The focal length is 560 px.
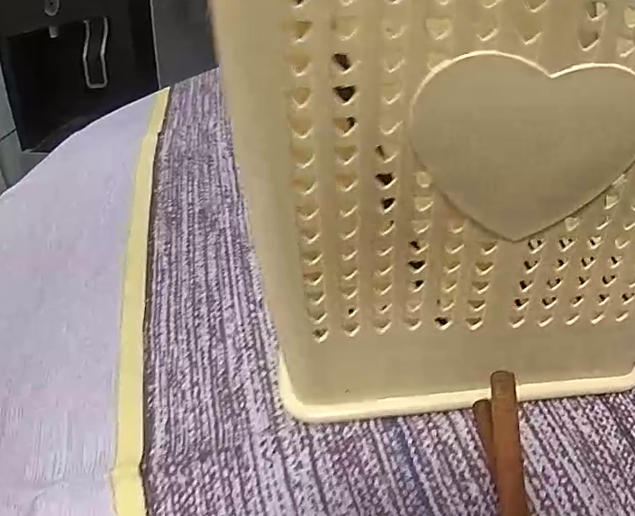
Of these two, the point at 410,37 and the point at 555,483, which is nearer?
the point at 410,37

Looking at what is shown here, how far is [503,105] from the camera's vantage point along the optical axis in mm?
108

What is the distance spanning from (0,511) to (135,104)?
344mm

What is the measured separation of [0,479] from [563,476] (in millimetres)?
199

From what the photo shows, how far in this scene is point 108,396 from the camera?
0.637 ft

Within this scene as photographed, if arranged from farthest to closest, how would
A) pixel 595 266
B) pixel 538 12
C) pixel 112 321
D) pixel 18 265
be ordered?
pixel 18 265 → pixel 112 321 → pixel 595 266 → pixel 538 12

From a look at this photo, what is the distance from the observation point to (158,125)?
1.251 feet

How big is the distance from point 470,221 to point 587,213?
3.1 centimetres

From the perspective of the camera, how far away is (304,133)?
0.377 ft

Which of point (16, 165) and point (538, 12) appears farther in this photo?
point (16, 165)

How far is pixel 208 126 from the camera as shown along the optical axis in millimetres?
369

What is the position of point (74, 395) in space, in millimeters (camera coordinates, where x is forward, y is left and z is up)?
(196, 97, -46)

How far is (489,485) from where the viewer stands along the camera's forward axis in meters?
0.150

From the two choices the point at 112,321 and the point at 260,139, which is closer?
the point at 260,139

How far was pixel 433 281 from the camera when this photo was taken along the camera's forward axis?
0.143 m

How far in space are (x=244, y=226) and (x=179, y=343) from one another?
3.10 inches

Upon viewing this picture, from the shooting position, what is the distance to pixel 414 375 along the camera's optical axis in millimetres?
167

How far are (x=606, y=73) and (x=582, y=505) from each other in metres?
0.123

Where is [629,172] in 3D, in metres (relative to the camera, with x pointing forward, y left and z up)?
(0.118, -0.073, 0.024)

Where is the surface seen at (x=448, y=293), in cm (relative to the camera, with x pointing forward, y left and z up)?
(14.5, -3.5, -0.9)

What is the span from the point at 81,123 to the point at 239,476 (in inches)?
31.83

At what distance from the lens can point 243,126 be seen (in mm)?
115

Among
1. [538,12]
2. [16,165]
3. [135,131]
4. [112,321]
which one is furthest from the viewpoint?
[16,165]
